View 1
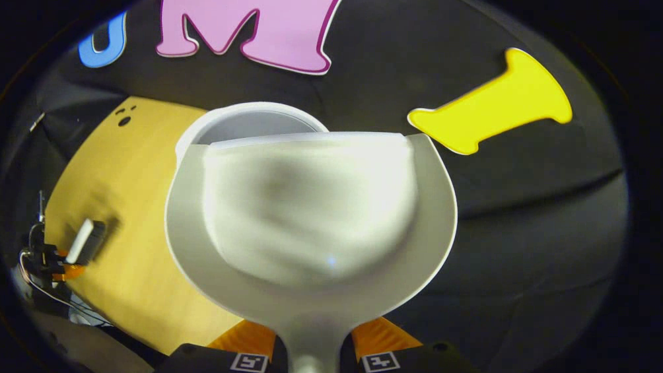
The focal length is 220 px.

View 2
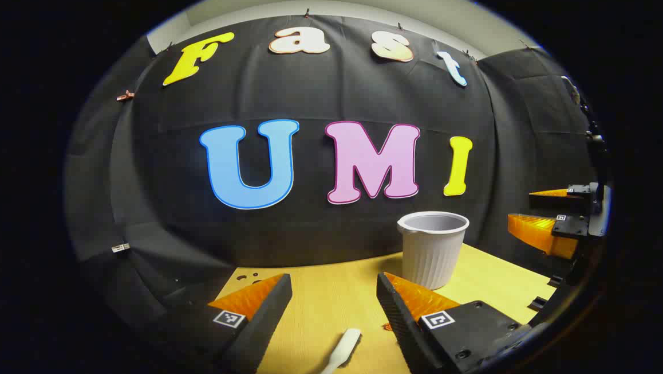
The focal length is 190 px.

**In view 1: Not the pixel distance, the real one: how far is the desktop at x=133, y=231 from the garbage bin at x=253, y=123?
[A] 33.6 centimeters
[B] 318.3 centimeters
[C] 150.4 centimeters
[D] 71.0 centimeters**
A

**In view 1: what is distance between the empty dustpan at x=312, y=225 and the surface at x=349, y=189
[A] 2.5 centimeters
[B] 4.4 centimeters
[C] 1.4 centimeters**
B

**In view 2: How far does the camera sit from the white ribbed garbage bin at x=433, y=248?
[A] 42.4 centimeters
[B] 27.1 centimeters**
A

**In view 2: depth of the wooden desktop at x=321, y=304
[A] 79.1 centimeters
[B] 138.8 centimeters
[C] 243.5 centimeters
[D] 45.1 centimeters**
D

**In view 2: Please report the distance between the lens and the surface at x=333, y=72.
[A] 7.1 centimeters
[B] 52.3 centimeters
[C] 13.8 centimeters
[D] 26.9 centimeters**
B

